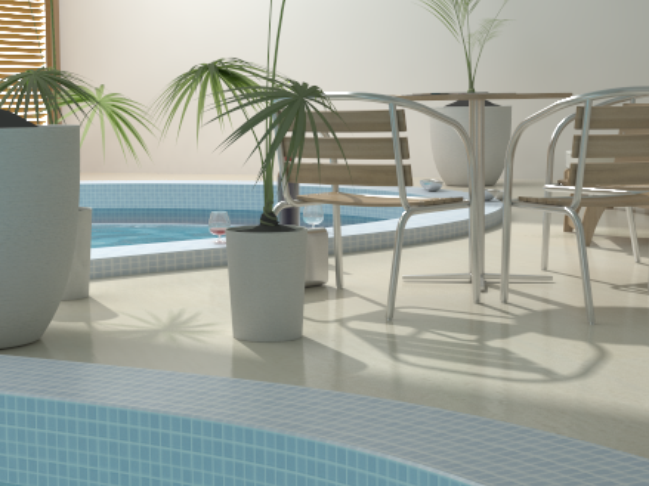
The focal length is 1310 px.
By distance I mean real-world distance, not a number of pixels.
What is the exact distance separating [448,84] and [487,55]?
43cm

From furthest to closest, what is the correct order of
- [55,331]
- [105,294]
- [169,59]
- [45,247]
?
1. [169,59]
2. [105,294]
3. [55,331]
4. [45,247]

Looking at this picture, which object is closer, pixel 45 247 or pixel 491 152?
pixel 45 247

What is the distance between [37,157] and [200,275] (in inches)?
71.6

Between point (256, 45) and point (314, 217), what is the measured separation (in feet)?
21.8

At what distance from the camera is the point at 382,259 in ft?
19.4

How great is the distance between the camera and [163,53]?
1315 centimetres

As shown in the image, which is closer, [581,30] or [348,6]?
[581,30]

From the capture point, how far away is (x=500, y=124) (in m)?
10.7

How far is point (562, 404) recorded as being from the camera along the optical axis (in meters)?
3.11

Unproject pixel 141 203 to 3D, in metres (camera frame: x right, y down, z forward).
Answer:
(-1.47, -0.32, 10.44)

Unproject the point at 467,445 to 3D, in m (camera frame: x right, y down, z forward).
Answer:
(0.25, 0.36, 2.42)

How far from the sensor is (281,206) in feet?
15.2

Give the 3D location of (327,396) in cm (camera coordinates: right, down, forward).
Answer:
(0, 32, 281)

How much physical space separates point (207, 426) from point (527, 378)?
1068 millimetres

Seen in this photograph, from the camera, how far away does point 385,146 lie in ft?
14.2

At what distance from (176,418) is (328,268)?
2.98 meters

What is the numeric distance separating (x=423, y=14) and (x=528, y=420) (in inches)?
367

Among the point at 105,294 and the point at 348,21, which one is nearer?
the point at 105,294

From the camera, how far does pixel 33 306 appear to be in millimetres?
3715

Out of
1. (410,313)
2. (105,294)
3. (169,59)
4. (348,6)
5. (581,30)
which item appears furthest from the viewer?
(169,59)

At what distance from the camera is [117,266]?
535 cm

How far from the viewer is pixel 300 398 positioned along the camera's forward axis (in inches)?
110
